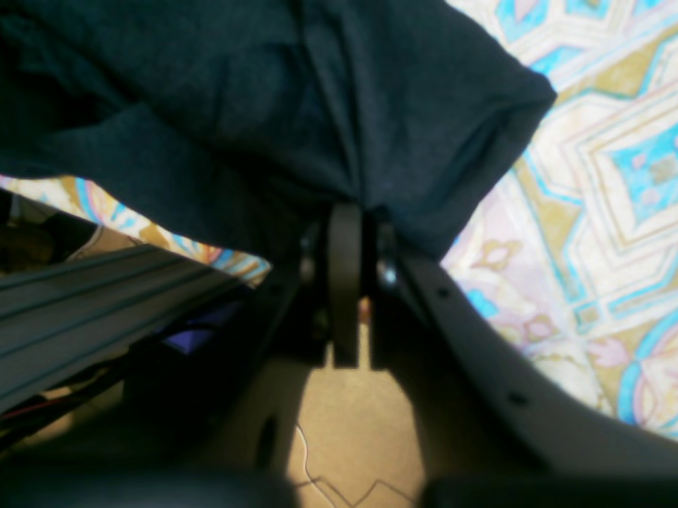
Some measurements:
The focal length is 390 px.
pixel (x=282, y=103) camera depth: 128 mm
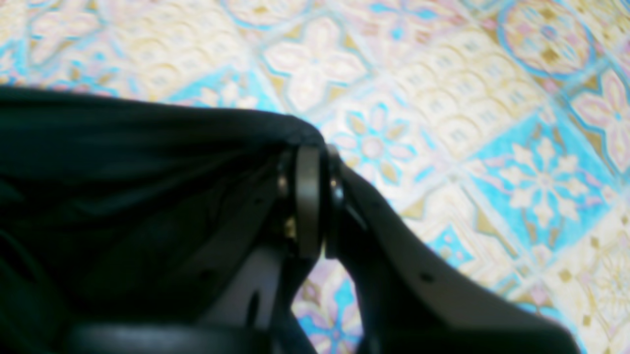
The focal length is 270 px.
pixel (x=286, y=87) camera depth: 223 mm
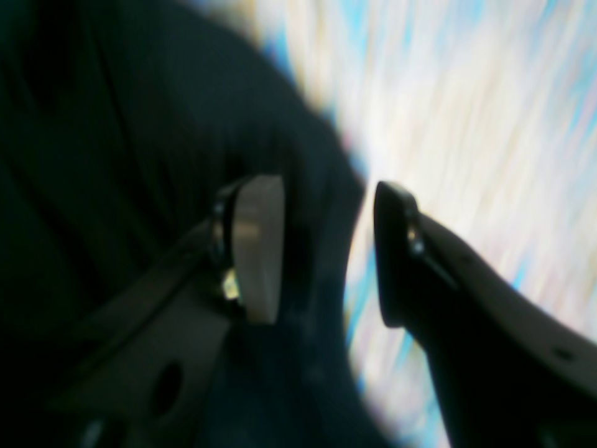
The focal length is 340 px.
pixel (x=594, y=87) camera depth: 188 mm
